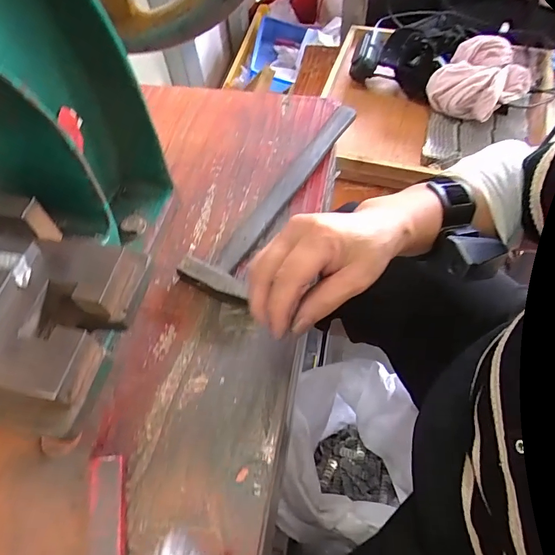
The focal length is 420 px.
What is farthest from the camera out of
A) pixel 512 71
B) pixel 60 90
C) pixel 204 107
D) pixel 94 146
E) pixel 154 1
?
pixel 154 1

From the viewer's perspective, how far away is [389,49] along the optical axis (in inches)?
33.13

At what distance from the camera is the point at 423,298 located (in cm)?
61.2

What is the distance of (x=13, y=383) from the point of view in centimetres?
23.4

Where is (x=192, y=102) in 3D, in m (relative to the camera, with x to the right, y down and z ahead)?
(-0.108, -0.221, 0.532)

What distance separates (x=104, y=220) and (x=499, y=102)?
26.86 inches

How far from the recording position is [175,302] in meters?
0.377

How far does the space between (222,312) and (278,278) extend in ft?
0.371

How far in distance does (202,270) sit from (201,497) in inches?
7.01

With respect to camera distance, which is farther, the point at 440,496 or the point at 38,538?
the point at 440,496

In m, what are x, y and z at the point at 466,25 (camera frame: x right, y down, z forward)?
(0.381, -0.510, 0.849)

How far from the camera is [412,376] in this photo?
0.621m

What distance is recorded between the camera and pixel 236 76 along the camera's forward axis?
1301 mm

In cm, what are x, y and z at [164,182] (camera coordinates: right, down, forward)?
(-11.3, -9.5, 42.1)

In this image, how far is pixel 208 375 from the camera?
0.340 meters

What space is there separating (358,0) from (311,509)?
1109mm

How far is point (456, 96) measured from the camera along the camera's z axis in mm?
706

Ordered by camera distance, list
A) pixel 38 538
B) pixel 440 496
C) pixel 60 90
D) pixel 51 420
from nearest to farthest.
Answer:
pixel 51 420
pixel 38 538
pixel 60 90
pixel 440 496

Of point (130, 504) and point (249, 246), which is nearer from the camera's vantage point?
point (130, 504)

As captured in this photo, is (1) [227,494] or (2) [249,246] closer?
(1) [227,494]

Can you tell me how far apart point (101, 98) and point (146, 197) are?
0.100 meters

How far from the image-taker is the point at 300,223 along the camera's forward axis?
275mm

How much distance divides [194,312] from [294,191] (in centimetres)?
15.9
